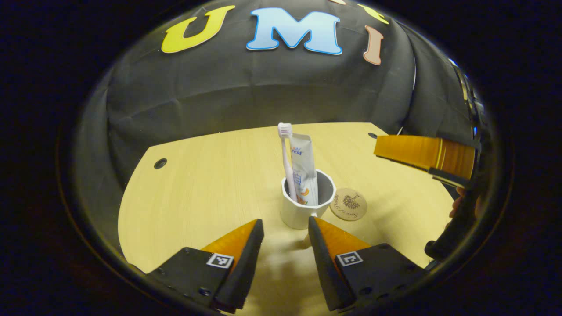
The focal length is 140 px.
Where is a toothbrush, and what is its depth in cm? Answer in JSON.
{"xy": [283, 126], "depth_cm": 16.6}
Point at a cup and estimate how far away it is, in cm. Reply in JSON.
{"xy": [297, 212], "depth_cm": 17.6}
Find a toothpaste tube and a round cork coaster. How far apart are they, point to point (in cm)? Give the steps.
Toothpaste tube: pixel (305, 176), depth: about 19.0 cm
Round cork coaster: pixel (348, 205), depth: about 26.0 cm
Difference in the image plane: about 14.1 cm
Depth difference = 26.0 - 19.0 = 7.0 cm
Distance = sqrt(difference in the image plane^2 + depth difference^2) = sqrt(14.1^2 + 7.0^2) = 15.7 cm
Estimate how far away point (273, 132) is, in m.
0.488
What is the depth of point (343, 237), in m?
0.089
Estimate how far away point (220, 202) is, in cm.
25.4
